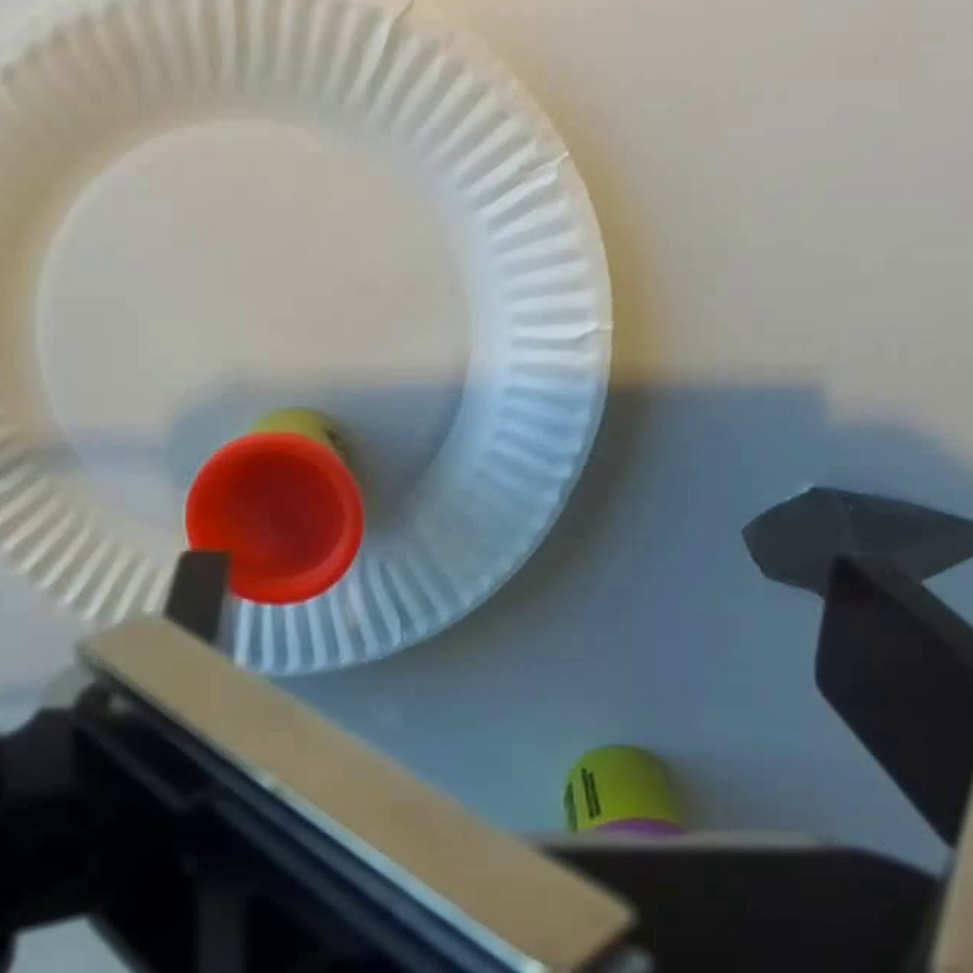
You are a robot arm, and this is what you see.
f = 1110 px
### width of the red-lidded tub at (275, 518) (millimetres)? Answer in a sentence.
Measured across, the red-lidded tub at (275, 518) comes to 51 mm.

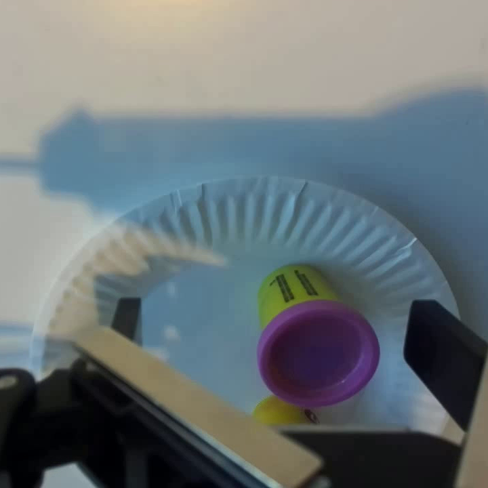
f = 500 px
### width of the purple lid at (318, 353) (millimetres)? Answer in a sentence.
Measured across, the purple lid at (318, 353) comes to 50 mm.

